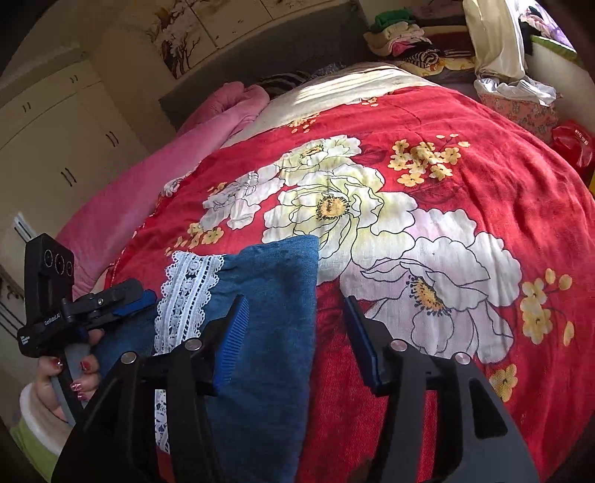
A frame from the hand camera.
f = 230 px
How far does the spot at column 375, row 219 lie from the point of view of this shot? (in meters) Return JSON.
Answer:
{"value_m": 0.204}
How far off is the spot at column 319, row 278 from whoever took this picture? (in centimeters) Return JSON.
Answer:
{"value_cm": 18.7}
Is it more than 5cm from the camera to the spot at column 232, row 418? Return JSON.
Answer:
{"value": true}
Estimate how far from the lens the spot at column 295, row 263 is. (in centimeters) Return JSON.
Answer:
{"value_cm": 18.0}
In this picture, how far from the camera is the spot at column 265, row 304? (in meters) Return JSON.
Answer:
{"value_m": 0.173}
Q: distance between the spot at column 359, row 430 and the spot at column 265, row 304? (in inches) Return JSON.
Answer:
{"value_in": 4.6}
